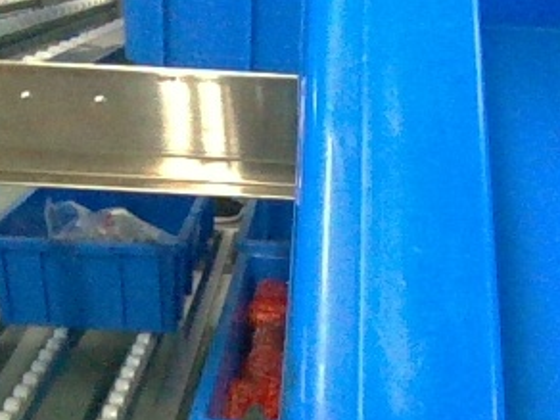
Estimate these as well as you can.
the small blue bin at pixel column 94, row 265 ↔ pixel column 0, row 229 distance:
8 inches
pixel column 167, row 23 → pixel column 445, row 277 length:
24 inches
further back: the small blue bin at pixel column 94, row 265 or pixel column 449, row 54:
the small blue bin at pixel column 94, row 265
pixel column 259, row 45 distance from viewpoint:
26 inches
pixel column 0, row 229 z-depth:
57 inches
front-most of pixel column 380, row 334, pixel column 167, row 23:
pixel column 380, row 334
